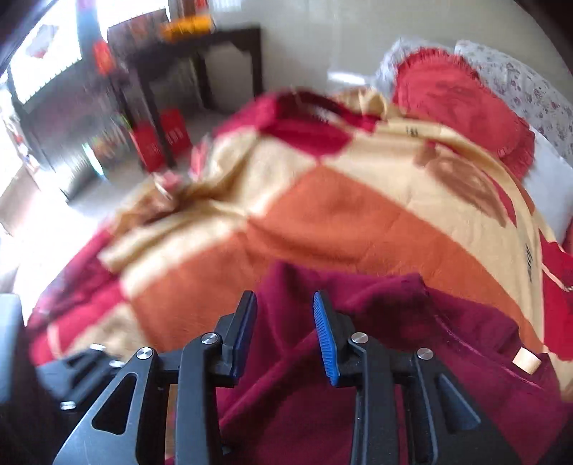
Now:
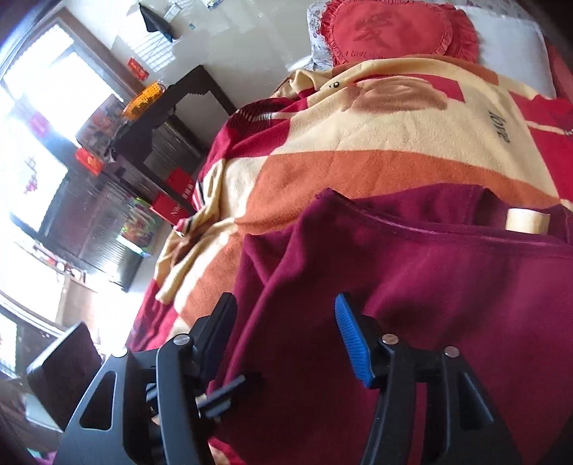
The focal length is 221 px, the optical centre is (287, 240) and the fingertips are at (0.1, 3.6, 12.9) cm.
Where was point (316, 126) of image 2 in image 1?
[383, 163]
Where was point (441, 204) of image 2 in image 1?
[488, 328]
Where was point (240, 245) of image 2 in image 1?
[245, 254]
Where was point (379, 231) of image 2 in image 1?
[434, 334]
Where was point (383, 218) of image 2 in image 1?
[446, 326]
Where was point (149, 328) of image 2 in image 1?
[78, 289]
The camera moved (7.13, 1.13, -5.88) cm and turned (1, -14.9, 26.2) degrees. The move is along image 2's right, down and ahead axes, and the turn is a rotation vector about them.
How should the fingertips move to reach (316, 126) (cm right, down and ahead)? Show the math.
Match in image 1: (383, 163)
Lens distortion: noticeable, but triangulation still works here
With the camera's turn undone = (383, 163) rotated by (-1, 14.9, -26.2) degrees = (406, 104)
Shift in x = 406 - 316 = 90 px
Pixels from centre = 406 - 287 = 119 px
Depth = (focal length * move right - pixels from centre * move ahead) / shift = (221 * 7.13 - 119 * (-5.88)) / 90 = (1575.73 - (-699.72)) / 90 = 2275.45 / 90 = 25.3 cm
Right of the camera: about 3.7 cm
Down from the camera: about -14.6 cm
From the fingertips = (right, down, depth) - fingertips = (3.7, -14.6, 25.3) - (0.1, 3.6, 12.9) = (3.6, -18.2, 12.4) cm
Between the fingers? no
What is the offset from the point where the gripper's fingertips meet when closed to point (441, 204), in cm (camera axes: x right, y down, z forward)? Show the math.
Match in image 1: (488, 328)
Lens distortion: too large to triangulate
Estimated depth: about 11.2 cm
Right of the camera: about 9.6 cm
Down from the camera: about -2.3 cm
From the fingertips = (right, down, depth) - fingertips = (9.6, -2.3, 11.2) - (0.1, 3.6, 12.9) = (9.5, -5.9, -1.7) cm
Between the fingers? no
